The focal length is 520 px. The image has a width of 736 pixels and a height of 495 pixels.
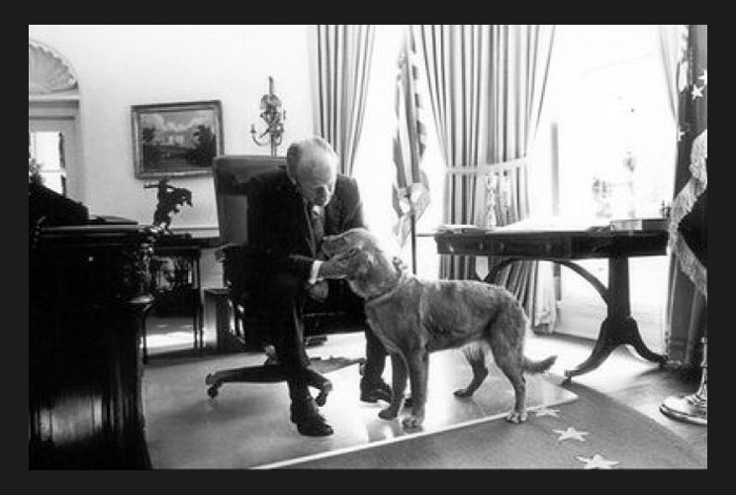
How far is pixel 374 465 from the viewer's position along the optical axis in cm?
178

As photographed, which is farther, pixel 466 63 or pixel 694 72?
pixel 466 63

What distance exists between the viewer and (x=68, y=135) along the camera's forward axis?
4059 millimetres

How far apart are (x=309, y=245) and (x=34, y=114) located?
3.14 meters

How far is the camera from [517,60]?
3.74 m

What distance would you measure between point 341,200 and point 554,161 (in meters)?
2.24

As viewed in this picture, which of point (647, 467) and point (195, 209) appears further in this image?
point (195, 209)

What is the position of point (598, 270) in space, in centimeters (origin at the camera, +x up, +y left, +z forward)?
(-16, -158, 360)

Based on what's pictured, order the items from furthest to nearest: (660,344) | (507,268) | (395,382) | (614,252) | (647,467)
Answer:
1. (507,268)
2. (660,344)
3. (614,252)
4. (395,382)
5. (647,467)

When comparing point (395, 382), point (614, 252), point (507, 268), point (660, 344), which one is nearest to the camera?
point (395, 382)

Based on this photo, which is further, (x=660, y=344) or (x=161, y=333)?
(x=161, y=333)

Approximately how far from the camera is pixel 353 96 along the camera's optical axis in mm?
4176

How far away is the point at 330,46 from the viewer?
13.3ft

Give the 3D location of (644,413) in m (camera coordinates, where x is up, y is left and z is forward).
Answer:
(-0.71, -1.18, 2.24)

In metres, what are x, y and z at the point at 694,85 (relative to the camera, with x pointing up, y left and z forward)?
(0.77, -1.55, 2.49)

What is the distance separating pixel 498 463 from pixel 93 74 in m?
4.02

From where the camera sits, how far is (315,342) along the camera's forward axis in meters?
3.37

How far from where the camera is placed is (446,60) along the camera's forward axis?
153 inches

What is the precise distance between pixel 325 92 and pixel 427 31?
2.98 ft

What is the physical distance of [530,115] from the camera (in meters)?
3.80

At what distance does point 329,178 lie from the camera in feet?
6.89

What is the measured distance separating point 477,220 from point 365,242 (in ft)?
6.79

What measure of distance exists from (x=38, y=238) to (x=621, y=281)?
8.63 feet
